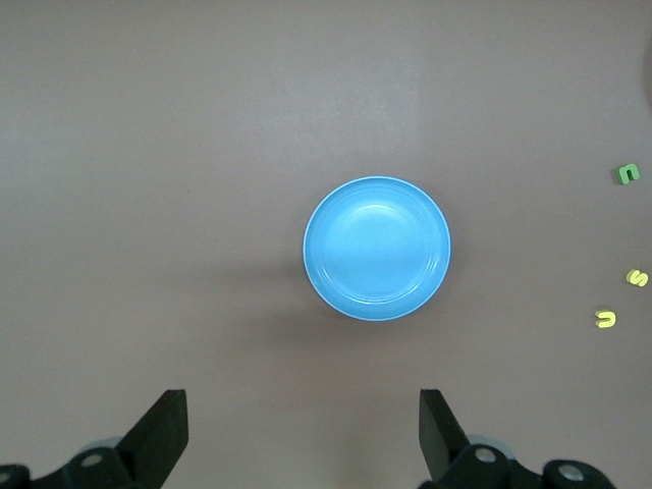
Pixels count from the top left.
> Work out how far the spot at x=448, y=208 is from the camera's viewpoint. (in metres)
0.541
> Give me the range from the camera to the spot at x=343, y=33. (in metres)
0.505
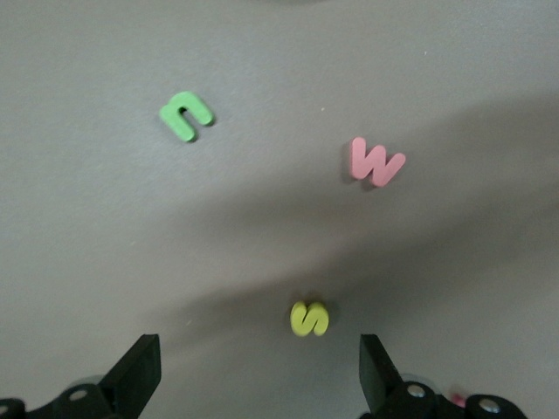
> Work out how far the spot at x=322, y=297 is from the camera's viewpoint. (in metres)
0.226
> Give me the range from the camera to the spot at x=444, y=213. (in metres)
0.225
